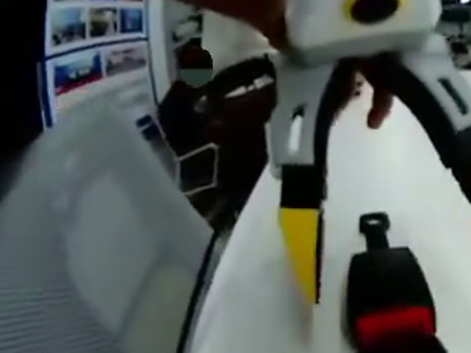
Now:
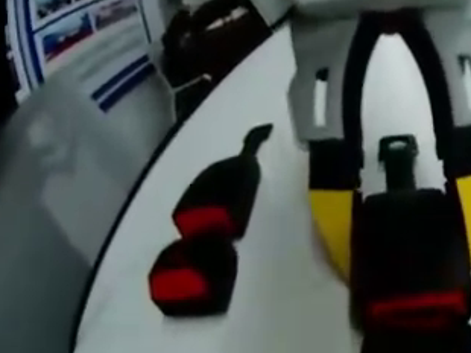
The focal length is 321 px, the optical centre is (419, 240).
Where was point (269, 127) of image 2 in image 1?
[385, 215]
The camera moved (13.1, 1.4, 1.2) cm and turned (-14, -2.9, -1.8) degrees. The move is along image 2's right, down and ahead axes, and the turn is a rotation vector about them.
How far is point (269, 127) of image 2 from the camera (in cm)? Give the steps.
Match in image 1: (385, 215)
Lens distortion: too large to triangulate
Estimated depth: about 27.6 cm
